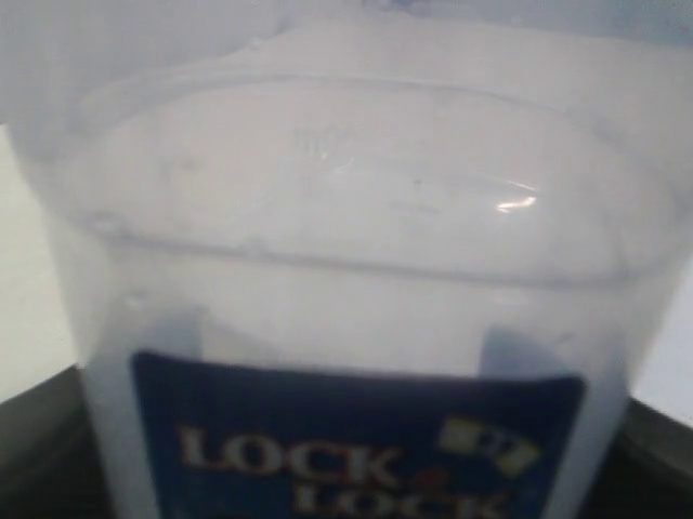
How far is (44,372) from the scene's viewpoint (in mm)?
197

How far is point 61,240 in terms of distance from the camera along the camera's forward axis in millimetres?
264

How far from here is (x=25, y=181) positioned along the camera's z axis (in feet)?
1.034

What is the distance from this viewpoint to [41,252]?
261 millimetres

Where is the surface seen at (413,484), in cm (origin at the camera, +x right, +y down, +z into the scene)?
(0.7, 2.6, 5.5)

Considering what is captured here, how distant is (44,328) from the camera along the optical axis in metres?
0.217

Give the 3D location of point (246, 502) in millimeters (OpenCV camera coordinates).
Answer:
(-9, 24, 49)

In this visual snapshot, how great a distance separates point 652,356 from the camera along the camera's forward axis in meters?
0.215

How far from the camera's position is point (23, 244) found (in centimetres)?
26.6

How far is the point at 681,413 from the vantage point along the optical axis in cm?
19.2

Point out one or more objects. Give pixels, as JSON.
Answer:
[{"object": "clear container", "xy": [357, 271]}]
